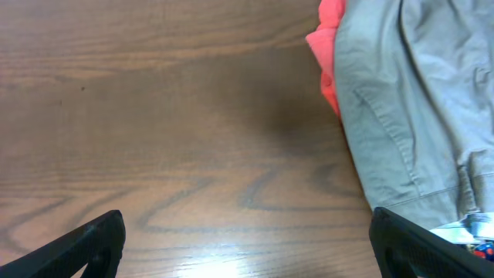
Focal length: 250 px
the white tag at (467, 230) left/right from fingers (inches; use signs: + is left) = -9.7
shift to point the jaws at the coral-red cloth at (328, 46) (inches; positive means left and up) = -4.4, 1.7
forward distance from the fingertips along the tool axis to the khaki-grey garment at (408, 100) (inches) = 8.9
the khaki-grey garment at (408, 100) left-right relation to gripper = right
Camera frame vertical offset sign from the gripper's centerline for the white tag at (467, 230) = down
